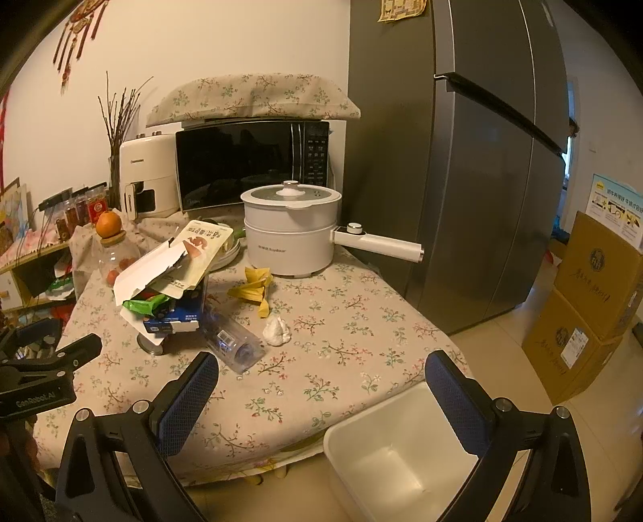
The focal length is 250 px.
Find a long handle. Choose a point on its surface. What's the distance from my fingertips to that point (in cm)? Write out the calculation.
Where the fingertips would meet: at (325, 350), depth ≈ 12.9 cm
Long handle: at (392, 247), depth ≈ 51.6 cm
Forward = object depth - fingertip depth = 51.6 - 12.9 = 38.7 cm
Right of the fingertips ≈ 14.7 cm
Down from the fingertips ≈ -11.2 cm
Straight-line distance = √(forward² + right² + down²) = √(38.7² + 14.7² + (-11.2)²) = 42.9 cm
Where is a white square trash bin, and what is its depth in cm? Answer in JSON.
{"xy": [398, 459], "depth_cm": 45.8}
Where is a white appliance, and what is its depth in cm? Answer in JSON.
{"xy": [148, 160], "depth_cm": 56.8}
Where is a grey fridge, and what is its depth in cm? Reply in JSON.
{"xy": [454, 164], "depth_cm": 45.4}
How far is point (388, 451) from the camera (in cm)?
47.4
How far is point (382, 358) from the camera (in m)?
0.37
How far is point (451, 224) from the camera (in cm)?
54.0
